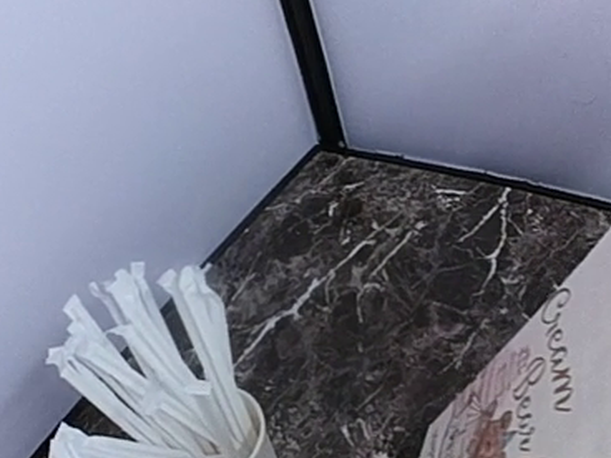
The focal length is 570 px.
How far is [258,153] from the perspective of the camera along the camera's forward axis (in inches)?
31.46

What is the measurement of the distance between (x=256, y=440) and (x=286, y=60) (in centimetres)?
56.2

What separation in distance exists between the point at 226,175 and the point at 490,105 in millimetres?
365

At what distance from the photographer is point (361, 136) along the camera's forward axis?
35.51 inches

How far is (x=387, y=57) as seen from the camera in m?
0.77

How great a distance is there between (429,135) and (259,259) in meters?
0.32

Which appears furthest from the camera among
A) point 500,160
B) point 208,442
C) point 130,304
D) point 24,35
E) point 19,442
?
point 500,160

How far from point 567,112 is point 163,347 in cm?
55.6

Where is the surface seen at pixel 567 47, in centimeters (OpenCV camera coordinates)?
(30.7, -21.9, 60.4)

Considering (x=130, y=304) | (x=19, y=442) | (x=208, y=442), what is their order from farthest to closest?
(x=19, y=442), (x=208, y=442), (x=130, y=304)

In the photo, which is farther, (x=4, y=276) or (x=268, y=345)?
(x=268, y=345)

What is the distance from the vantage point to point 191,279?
37.4cm

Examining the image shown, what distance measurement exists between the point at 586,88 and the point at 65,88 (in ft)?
1.93

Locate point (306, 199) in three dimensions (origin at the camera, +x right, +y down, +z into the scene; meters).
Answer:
(0.001, -0.039, 0.777)

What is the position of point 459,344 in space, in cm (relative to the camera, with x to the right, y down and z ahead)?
(15.2, 11.2, 53.9)

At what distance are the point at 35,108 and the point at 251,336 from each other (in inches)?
13.09

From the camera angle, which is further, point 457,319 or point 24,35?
point 457,319

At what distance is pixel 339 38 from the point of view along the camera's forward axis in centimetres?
79.5

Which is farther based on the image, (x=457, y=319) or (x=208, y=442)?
(x=457, y=319)

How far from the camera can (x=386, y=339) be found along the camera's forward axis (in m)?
0.57

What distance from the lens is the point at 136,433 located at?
0.37 meters

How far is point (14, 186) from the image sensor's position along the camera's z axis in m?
0.51

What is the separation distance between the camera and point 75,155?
22.31 inches
